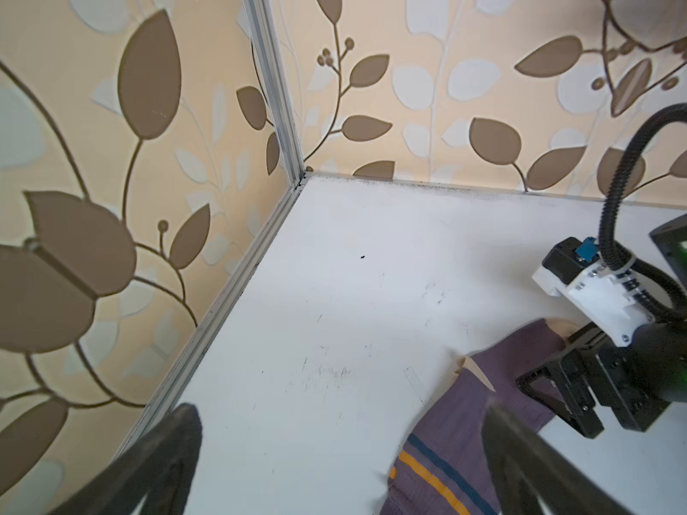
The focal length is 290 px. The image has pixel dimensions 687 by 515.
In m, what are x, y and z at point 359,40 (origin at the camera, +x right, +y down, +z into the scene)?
(0.027, -0.355, 0.500)

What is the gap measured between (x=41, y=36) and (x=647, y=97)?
76.0 cm

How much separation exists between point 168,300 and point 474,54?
60.4 cm

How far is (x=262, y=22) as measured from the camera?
1.649 feet

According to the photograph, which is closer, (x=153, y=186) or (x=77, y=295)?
(x=77, y=295)

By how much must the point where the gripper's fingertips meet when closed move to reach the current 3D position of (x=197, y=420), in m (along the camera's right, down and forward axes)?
(-0.047, 0.000, 0.000)

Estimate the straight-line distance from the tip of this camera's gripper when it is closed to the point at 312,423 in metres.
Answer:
0.289

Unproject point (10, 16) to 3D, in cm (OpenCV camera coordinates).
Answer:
(-27.6, -18.6, 23.6)

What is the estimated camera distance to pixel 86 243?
0.315m

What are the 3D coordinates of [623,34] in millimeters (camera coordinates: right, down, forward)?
(391, -292, 401)

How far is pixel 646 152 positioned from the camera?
19.19 inches

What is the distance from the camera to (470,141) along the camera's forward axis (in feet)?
1.838

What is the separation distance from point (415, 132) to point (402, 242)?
0.731 feet

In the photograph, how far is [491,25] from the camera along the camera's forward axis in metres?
0.434

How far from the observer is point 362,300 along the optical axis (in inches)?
17.70

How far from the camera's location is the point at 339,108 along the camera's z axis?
0.595 m

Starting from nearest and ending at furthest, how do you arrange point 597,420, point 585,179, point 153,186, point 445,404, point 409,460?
1. point 597,420
2. point 409,460
3. point 445,404
4. point 153,186
5. point 585,179

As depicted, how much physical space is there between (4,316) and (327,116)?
55.9 centimetres

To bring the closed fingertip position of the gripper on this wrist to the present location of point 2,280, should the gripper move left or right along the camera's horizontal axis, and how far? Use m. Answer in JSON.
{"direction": "left", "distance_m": 0.304}

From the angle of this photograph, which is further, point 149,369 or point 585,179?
point 585,179

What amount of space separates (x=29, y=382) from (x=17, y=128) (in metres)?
0.227

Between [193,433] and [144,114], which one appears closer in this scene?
[193,433]

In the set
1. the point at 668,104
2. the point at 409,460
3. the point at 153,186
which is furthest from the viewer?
the point at 668,104

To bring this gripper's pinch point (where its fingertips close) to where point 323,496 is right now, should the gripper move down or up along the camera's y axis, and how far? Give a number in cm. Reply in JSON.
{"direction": "down", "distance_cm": 18.4}

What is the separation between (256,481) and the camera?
315 mm

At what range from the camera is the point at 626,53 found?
413mm

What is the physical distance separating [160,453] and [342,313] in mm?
369
